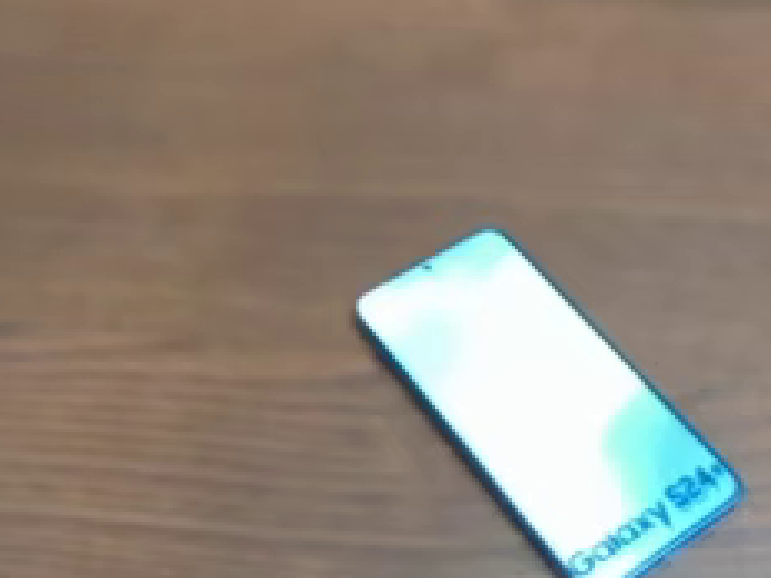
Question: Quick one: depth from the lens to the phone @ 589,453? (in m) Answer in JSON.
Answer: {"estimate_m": 0.400}

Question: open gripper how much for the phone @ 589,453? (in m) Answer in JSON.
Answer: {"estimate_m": 0.072}

